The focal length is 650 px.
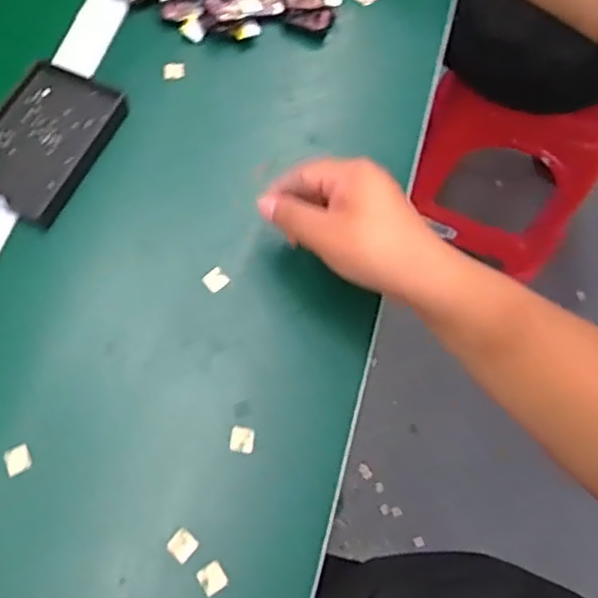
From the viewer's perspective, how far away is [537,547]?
123.7cm

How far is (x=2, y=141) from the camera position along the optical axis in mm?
506

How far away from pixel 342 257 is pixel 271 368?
106mm

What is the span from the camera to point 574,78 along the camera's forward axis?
3.107ft

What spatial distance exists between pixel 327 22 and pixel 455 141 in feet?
2.029

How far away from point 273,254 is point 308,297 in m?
0.045

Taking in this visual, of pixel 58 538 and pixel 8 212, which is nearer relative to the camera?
pixel 58 538

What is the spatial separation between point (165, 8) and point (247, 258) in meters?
0.266

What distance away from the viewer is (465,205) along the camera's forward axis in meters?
1.559

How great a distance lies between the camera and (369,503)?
3.854 feet

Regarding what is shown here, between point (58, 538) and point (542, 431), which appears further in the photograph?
point (542, 431)

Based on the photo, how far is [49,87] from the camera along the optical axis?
534mm

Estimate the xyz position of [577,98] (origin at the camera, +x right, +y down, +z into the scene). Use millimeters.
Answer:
(400, -294, 996)

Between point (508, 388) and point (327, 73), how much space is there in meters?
0.341

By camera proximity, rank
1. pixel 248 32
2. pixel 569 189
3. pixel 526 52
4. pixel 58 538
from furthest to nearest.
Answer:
pixel 569 189, pixel 526 52, pixel 248 32, pixel 58 538

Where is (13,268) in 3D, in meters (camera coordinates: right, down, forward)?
(-0.222, -0.024, 0.478)

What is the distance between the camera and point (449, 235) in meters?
1.306

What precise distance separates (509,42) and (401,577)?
71.6cm

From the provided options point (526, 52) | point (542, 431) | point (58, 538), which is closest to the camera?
point (58, 538)

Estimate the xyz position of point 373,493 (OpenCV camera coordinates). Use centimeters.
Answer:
(12.6, 34.5, 118.5)

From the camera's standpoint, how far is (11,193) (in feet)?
1.595

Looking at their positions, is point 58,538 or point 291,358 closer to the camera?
point 58,538

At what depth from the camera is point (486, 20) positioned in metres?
0.907
